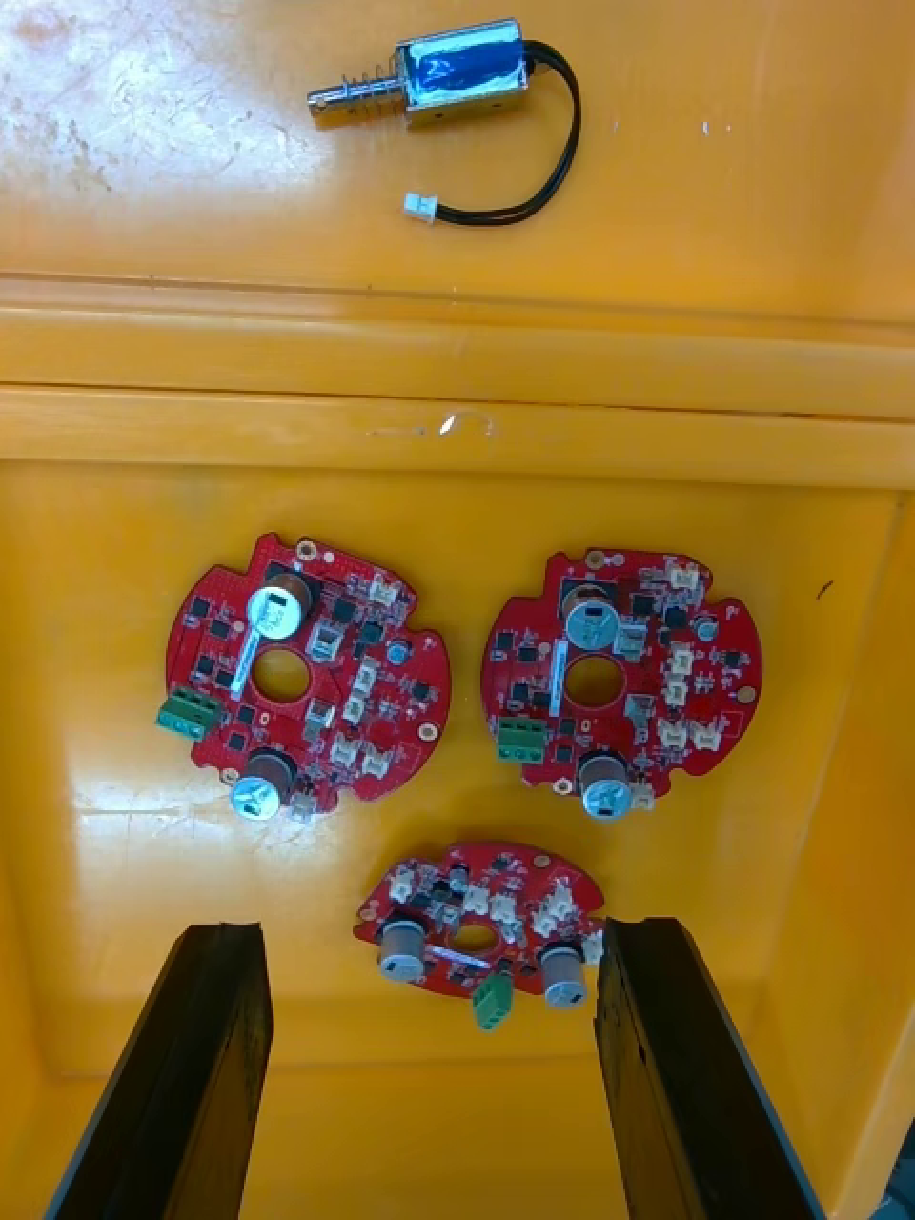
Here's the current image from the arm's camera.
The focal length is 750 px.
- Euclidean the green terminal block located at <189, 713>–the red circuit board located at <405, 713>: 68mm
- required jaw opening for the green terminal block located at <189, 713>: 17mm
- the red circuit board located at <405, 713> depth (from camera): 239mm
